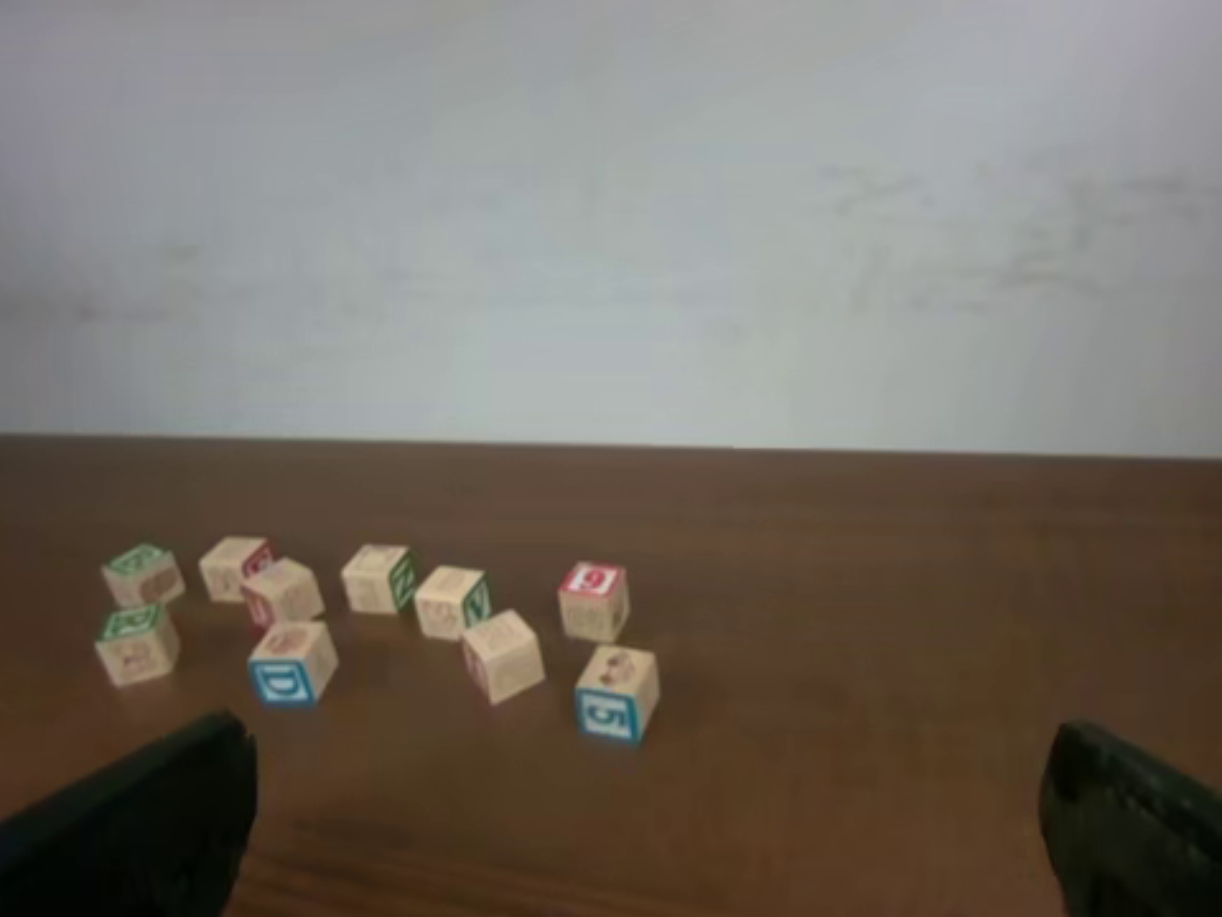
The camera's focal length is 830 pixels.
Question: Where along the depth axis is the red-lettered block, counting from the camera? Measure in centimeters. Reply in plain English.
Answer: I'd say 41.2cm.

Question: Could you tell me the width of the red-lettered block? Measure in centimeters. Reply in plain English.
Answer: Looks like 4.1cm.

